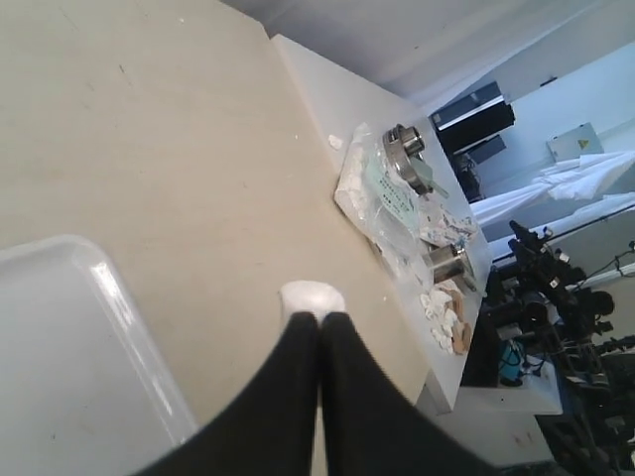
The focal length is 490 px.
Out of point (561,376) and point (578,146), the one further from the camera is point (578,146).
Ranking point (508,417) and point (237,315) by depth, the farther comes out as point (508,417).
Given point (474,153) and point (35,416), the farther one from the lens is point (474,153).
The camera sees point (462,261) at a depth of 1.1 m.
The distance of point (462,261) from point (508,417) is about 0.7 m.
